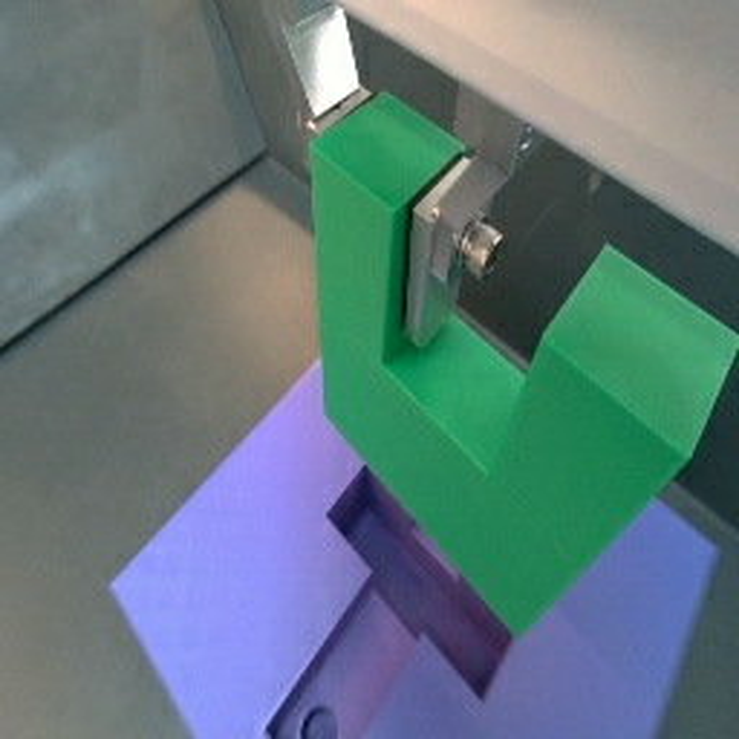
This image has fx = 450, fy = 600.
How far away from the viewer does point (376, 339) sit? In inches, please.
5.6 in
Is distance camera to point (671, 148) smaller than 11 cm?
yep
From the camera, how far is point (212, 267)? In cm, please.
41.8 cm
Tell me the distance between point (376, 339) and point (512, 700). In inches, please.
6.1 in
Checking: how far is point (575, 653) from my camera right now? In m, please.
0.217 m
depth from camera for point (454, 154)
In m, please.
0.121 m
